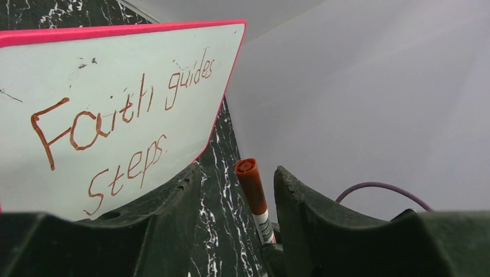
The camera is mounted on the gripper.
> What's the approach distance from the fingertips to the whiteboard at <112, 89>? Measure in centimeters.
8.0
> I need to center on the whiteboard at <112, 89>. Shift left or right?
left
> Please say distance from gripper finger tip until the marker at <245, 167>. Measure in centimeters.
2.3
